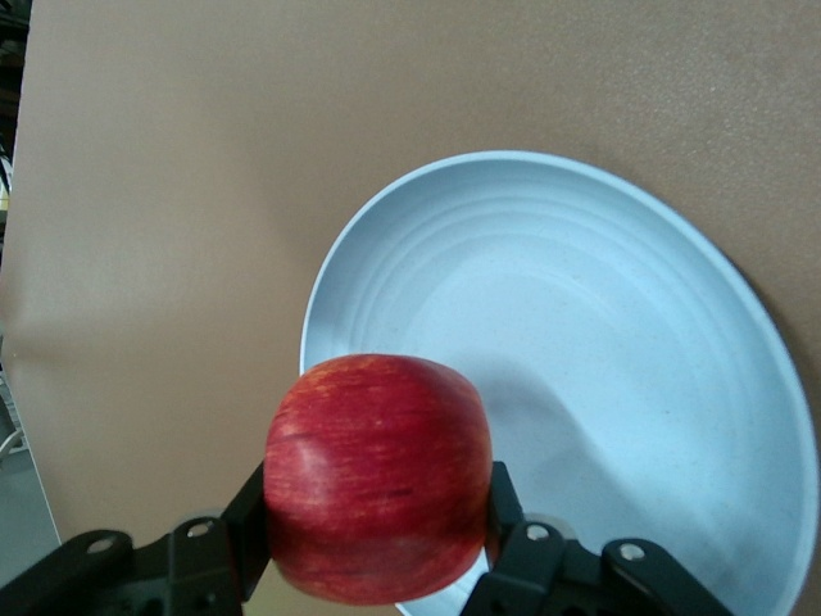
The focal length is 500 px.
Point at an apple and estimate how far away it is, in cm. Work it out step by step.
Location: (380, 458)
Opposite edges: (264, 479), (489, 479)
Span in pixels = 489 - 264 = 225 px
True span ~ 6.0 cm
Distance from the camera = focal length * true span / span in pixels = 500 * 6.0 / 225 = 13.3 cm
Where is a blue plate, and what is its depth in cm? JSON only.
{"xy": [629, 365], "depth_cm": 16.5}
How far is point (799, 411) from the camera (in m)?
0.128
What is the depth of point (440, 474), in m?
0.125
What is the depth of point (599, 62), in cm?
16.7
